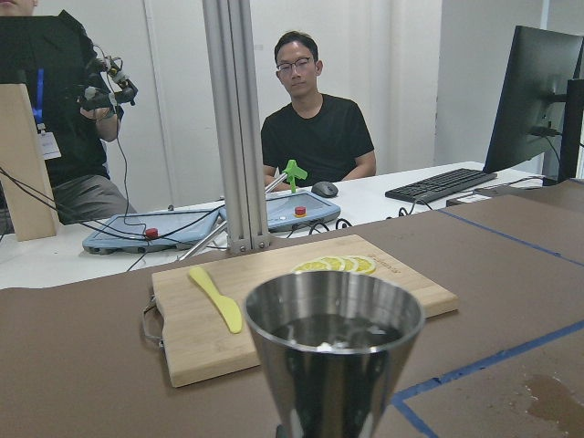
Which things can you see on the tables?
Metal cup, cutting board, knife, lemon slices, keyboard, mouse, monitor
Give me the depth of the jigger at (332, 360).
Approximately 9.5 cm
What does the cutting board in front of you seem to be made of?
The cutting board seems to be made of light-coloured wood.
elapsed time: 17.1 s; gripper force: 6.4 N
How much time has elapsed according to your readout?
17.1 s
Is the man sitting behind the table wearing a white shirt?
No, the man sitting behind the table is wearing a black shirt.
